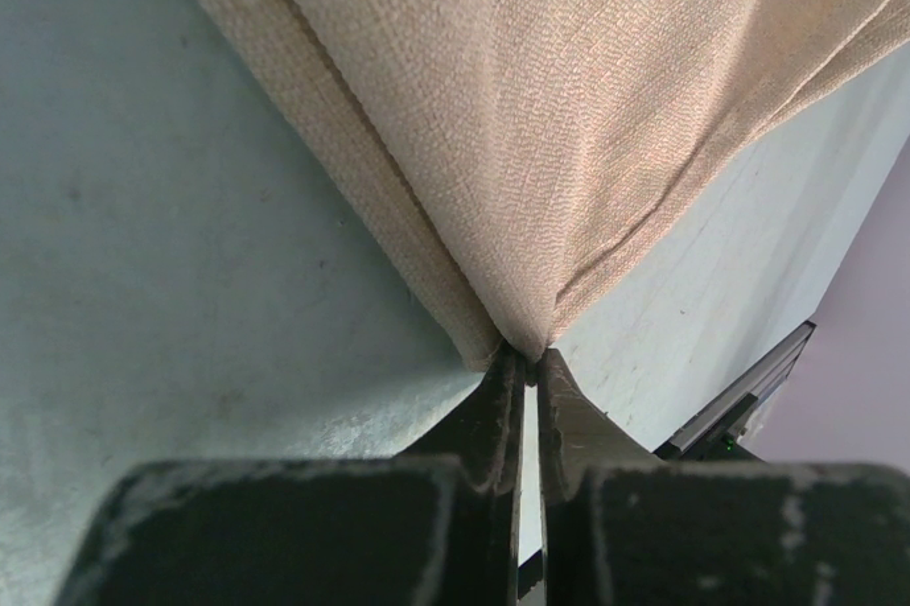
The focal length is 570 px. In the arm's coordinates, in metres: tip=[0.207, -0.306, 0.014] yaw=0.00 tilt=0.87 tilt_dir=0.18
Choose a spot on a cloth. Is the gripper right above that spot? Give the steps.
Cloth: pixel (519, 107)
Going straight down, the gripper lands at: (514, 346)
Error right in the picture ~ -0.003 m
Error up in the picture ~ 0.070 m
Picture right, in the arm's axes = (cos(yaw), sin(yaw)) = (cos(0.00), sin(0.00)) = (1.000, 0.000)
Picture up, in the arm's axes = (-sin(yaw), cos(yaw)) = (0.000, 1.000)
Move = error right * picture right + error up * picture up = -0.003 * (1.000, 0.000) + 0.070 * (0.000, 1.000) = (-0.003, 0.070) m
Target = tip + move = (0.207, -0.306) + (-0.003, 0.070) = (0.204, -0.236) m
Distance to move = sqrt((-0.003)**2 + 0.070**2) = 0.070 m
Lined up (within 0.02 m)? 0.070 >= 0.02, so no
